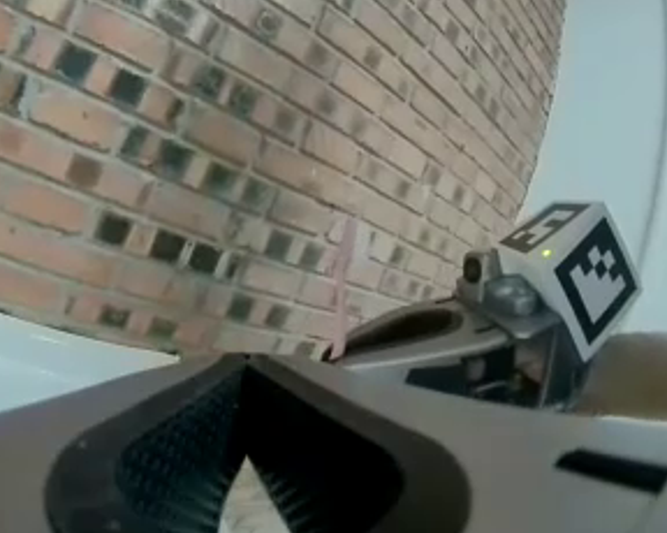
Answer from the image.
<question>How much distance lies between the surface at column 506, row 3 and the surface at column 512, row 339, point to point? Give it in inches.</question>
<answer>37.8 in</answer>
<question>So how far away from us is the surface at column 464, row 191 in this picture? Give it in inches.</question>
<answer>33.1 in</answer>
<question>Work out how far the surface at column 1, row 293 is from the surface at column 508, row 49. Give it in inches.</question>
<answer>46.7 in</answer>
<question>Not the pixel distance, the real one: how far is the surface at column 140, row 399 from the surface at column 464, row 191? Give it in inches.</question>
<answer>34.3 in</answer>
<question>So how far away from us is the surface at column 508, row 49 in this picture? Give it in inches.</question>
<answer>31.5 in</answer>
